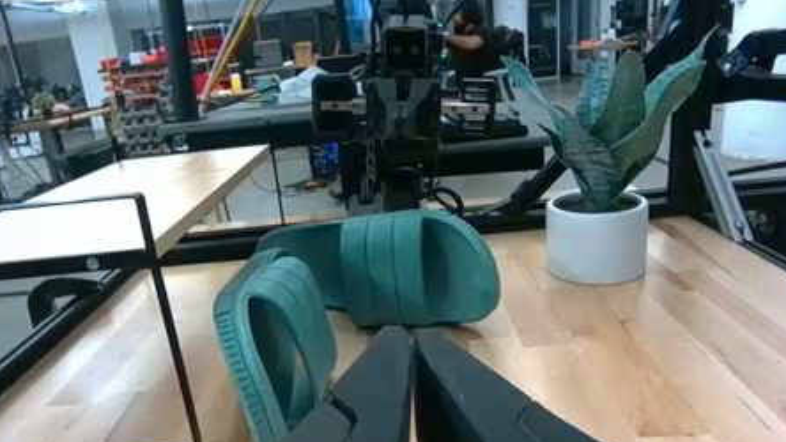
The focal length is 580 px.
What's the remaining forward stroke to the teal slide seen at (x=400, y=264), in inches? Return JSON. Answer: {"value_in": 12.6}
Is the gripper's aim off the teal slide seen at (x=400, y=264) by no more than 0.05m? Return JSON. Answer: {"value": false}
